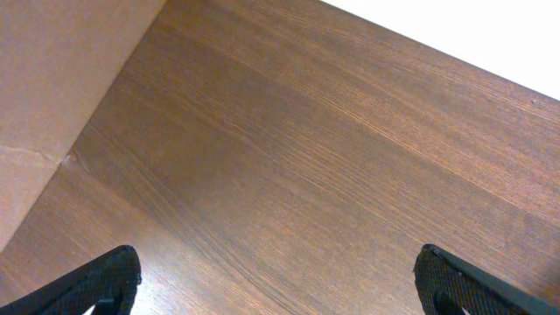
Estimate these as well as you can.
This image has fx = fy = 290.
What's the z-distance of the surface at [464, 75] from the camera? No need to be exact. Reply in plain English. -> Estimated at 0.39 m.
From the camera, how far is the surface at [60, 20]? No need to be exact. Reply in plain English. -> The camera is 0.38 m from the surface at [60, 20].
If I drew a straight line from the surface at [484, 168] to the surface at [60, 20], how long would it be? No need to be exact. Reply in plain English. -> They're about 0.60 m apart.
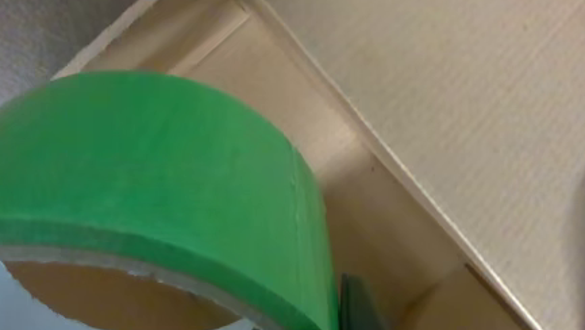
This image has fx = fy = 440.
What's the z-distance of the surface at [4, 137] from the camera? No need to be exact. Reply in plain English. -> Estimated at 0.07 m.
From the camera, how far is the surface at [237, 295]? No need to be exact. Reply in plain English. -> The camera is 0.06 m from the surface at [237, 295].
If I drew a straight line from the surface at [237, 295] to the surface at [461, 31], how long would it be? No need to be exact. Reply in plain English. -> They're about 0.13 m apart.
